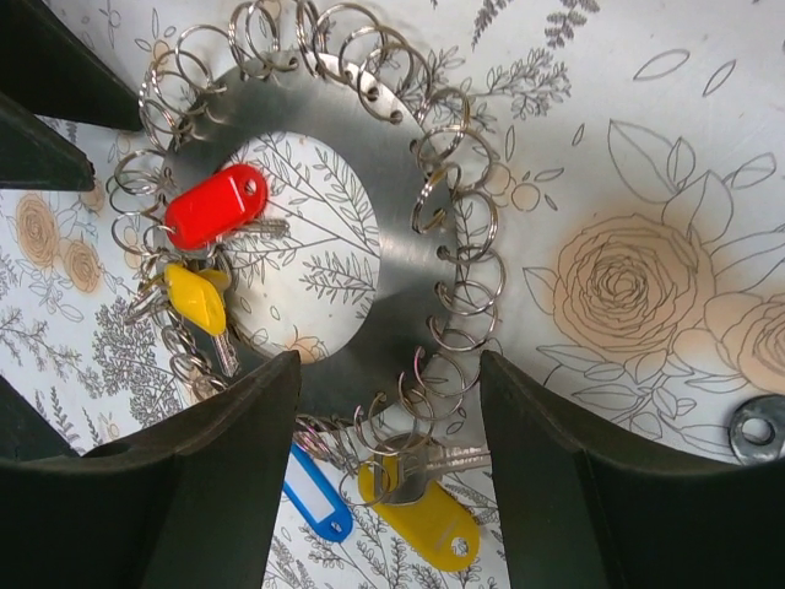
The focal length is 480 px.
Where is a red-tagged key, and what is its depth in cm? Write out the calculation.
Position in the image: (233, 196)
Edge pixels: (202, 183), (229, 231)
Size in the image = √((229 − 202)² + (231 − 183)²) = 55 px
True size ≈ 2.2 cm
Depth = focal length × true size / size in the image = 480 × 2.2 / 55 = 19.2 cm
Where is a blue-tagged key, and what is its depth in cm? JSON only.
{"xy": [309, 490], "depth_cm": 20.2}
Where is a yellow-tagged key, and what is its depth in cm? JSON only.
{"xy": [194, 297], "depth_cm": 18.3}
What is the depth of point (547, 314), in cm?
14.5
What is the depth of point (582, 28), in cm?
12.7
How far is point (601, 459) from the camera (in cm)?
6.7
